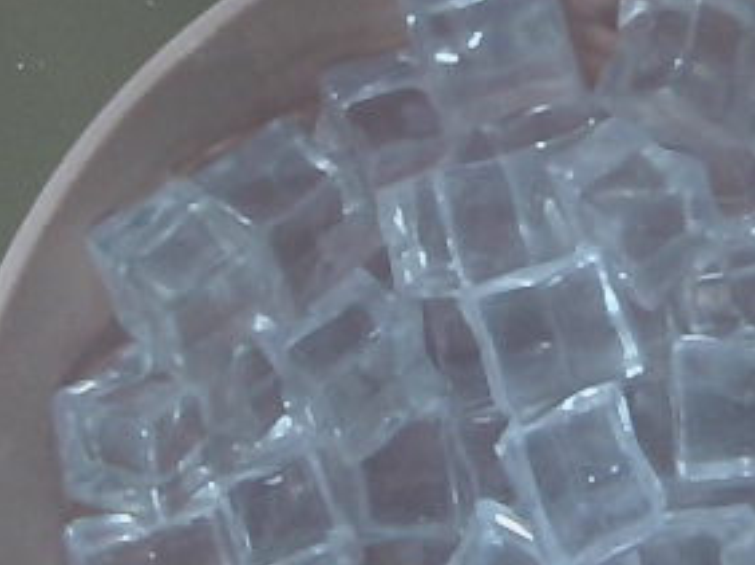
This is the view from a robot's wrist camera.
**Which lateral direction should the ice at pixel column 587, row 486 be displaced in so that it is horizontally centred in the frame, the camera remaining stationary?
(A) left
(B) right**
(A) left

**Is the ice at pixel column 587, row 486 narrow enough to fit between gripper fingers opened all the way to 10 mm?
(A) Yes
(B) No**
(B) No

